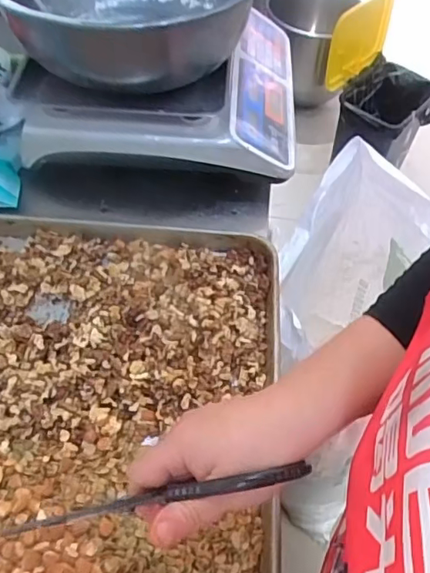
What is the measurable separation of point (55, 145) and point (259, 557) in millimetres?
485

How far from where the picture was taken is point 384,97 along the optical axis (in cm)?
144.8

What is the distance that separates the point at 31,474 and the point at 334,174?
564 mm

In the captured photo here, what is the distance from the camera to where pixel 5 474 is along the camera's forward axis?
0.468 m

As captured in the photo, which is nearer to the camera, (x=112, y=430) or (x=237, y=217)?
(x=112, y=430)

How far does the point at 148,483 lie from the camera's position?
0.336 metres

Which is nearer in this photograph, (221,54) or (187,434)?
(187,434)

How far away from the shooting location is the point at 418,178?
198.5cm

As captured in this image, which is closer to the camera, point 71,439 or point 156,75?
point 71,439

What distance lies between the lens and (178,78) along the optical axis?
0.589m

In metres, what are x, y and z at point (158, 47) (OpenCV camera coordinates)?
(-0.058, -0.250, 0.554)

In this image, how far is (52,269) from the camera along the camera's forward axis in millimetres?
586

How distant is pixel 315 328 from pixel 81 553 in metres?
0.809

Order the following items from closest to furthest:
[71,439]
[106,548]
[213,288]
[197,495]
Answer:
[197,495] → [106,548] → [71,439] → [213,288]

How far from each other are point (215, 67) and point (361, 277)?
565 millimetres

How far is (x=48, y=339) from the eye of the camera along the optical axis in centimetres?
53.8

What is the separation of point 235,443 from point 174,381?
0.202 metres

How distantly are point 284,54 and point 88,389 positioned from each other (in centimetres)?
55.9

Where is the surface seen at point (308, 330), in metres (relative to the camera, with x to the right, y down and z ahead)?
(0.207, 0.096, 1.160)

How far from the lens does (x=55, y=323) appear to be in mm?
552

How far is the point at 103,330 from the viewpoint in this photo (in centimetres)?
54.0

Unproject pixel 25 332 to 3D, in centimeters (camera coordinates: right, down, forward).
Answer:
(-18.6, 4.5, 54.2)

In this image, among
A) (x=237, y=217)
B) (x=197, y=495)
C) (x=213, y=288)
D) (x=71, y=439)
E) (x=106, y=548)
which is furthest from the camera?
(x=237, y=217)
